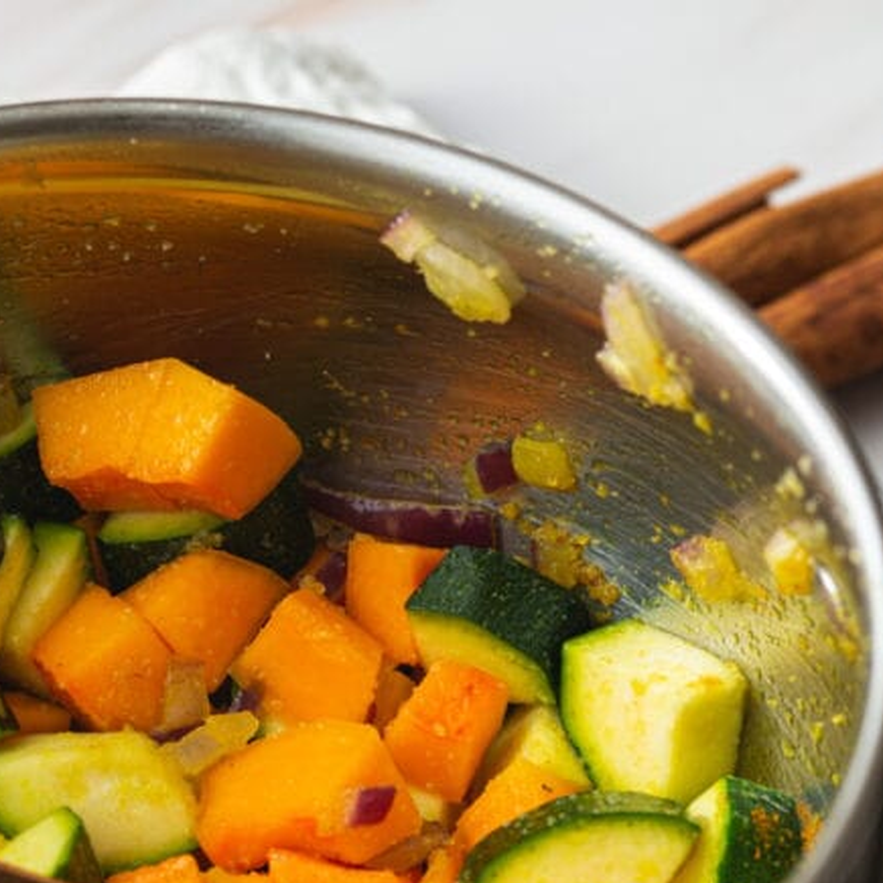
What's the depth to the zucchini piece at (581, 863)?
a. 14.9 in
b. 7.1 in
a

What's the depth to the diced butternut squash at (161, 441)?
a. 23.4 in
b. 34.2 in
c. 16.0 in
c

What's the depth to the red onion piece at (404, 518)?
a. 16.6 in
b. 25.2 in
a

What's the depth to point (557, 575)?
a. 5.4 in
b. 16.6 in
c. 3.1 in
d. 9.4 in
b

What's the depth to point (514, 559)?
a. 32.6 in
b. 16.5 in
b

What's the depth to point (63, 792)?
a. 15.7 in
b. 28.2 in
a

